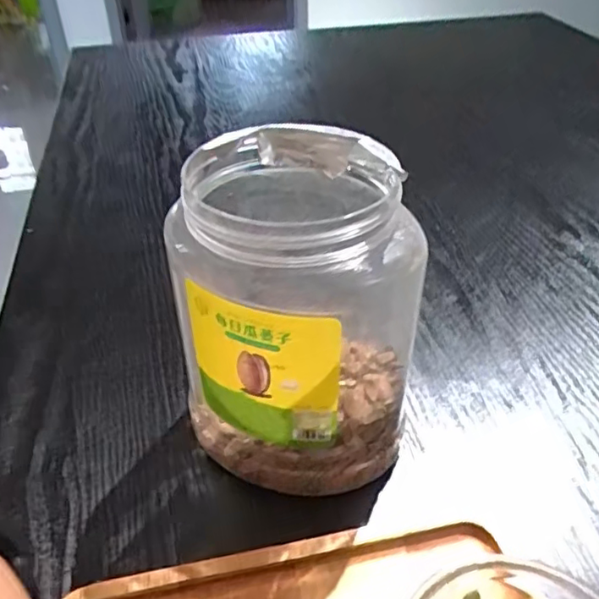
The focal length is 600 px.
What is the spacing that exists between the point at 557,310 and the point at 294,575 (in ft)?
0.85

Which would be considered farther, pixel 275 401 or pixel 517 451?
pixel 517 451

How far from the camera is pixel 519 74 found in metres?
0.98

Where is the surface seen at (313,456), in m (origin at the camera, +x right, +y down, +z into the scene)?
(0.007, 0.074, 0.284)

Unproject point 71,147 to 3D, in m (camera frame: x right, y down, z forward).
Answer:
(-0.237, -0.158, 0.623)

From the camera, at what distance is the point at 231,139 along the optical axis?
0.27m

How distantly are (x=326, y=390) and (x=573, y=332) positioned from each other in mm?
214

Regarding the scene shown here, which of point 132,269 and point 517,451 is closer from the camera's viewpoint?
point 517,451

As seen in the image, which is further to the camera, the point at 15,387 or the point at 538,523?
the point at 15,387

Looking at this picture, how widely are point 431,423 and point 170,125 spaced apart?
0.48 m

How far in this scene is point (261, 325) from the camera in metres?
0.24

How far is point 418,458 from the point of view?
1.043ft

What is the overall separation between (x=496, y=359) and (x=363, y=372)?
11.4cm

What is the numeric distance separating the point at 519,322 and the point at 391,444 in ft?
0.51

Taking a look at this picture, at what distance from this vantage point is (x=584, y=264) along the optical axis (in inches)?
17.71

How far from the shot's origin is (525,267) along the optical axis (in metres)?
0.44

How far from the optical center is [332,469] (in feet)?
0.95

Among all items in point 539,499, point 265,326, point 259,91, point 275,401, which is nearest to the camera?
point 265,326

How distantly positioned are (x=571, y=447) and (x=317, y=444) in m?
0.14

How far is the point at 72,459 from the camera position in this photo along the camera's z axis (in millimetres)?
323

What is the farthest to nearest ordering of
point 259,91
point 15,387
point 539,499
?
point 259,91 → point 15,387 → point 539,499

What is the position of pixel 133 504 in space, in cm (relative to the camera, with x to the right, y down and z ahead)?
(-8.4, 10.4, 30.2)

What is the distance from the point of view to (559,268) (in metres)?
0.44
